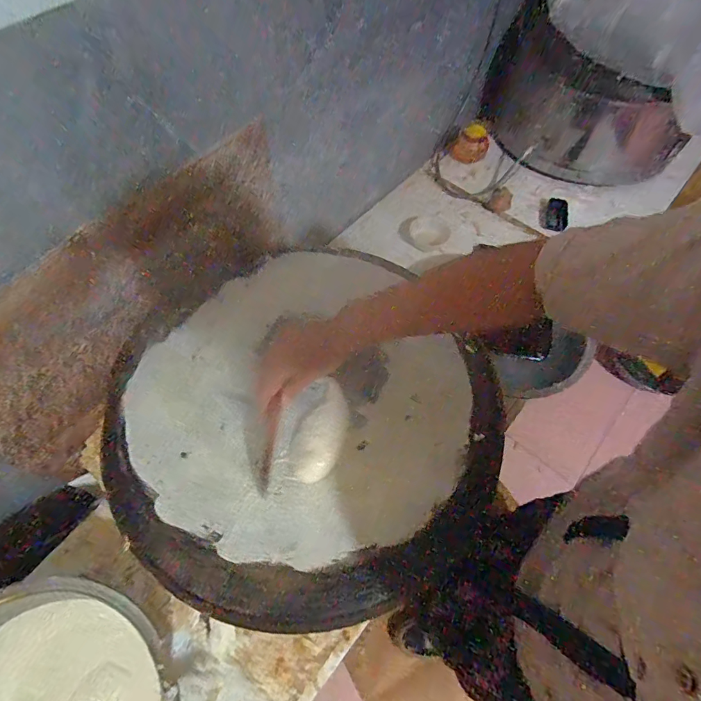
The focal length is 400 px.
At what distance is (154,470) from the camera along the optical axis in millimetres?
492

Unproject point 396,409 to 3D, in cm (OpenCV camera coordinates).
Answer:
(6.2, 8.0, 53.3)

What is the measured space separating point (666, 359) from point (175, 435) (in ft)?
1.750

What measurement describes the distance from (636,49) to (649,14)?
100 millimetres

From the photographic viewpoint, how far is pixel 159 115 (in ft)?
1.727

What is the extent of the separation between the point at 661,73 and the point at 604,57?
4.79 inches

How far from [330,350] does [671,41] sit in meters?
0.703

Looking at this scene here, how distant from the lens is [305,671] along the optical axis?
1.998 ft

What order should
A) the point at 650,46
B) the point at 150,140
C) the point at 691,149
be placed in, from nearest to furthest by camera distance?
the point at 150,140, the point at 650,46, the point at 691,149

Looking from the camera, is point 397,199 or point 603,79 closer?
point 603,79

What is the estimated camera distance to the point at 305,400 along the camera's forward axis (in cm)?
51.9

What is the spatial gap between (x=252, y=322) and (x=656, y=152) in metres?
0.984

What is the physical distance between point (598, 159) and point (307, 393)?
93.0 cm

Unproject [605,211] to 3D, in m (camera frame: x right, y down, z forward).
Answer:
(0.651, -0.356, 1.009)

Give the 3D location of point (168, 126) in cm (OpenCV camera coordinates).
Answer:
(-25.0, -30.7, 54.3)

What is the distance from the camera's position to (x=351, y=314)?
0.587 metres

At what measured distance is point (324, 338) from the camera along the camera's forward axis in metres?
0.565

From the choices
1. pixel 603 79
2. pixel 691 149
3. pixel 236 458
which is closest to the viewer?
pixel 236 458

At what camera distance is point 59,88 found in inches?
18.49

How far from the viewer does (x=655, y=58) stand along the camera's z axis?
647 millimetres

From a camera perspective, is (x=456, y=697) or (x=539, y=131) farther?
(x=456, y=697)

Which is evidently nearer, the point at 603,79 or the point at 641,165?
the point at 603,79

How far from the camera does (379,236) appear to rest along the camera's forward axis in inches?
38.10
